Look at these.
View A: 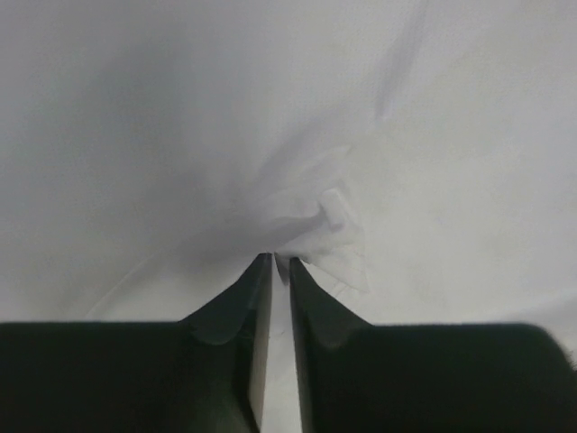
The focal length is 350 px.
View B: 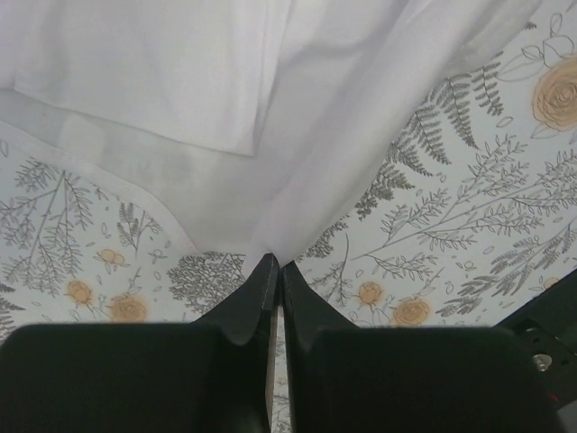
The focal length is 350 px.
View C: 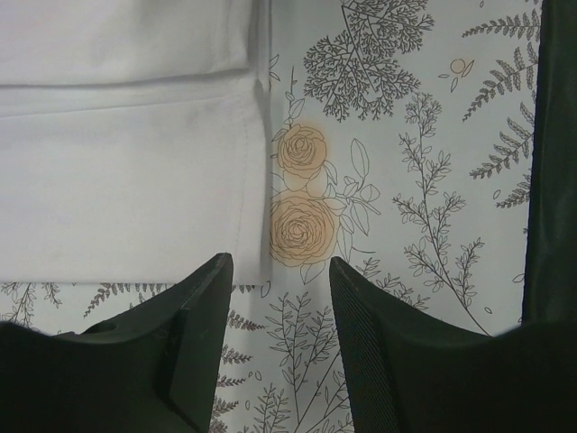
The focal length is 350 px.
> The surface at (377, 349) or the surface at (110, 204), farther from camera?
surface at (110, 204)
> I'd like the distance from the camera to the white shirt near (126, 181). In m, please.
0.196
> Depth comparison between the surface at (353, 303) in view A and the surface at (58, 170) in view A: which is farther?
surface at (353, 303) in view A
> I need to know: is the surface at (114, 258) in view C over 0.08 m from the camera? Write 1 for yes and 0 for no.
1
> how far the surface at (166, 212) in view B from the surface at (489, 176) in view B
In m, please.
0.211
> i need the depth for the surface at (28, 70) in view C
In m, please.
0.204
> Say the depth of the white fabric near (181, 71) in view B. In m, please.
0.197
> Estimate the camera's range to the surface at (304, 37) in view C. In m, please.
0.187
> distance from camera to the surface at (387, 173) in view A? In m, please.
0.149
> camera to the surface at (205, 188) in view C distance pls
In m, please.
0.191
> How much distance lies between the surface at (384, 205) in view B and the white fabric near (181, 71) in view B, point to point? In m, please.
0.148
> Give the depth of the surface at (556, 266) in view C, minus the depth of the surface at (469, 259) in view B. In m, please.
-0.079
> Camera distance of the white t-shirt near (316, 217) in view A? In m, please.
0.156
